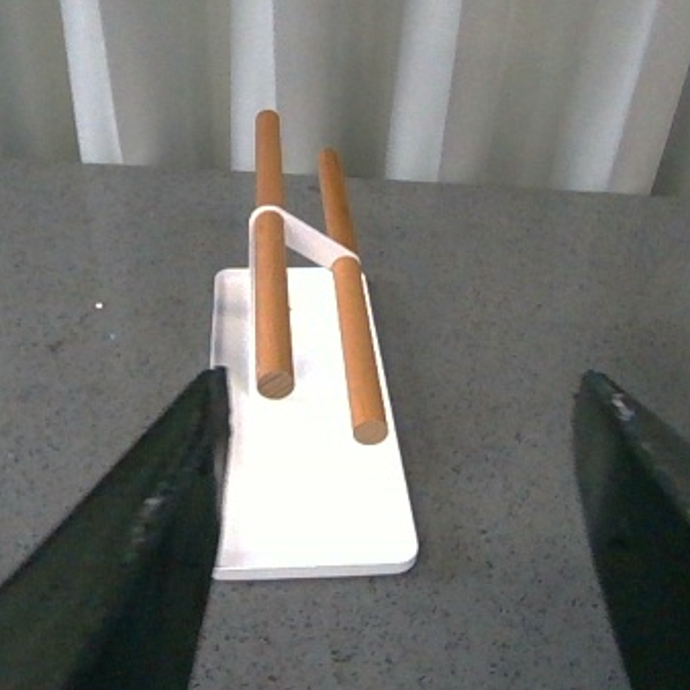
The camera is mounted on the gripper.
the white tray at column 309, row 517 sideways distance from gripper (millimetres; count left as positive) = 14
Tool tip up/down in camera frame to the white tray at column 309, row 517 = down
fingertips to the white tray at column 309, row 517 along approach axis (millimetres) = 204
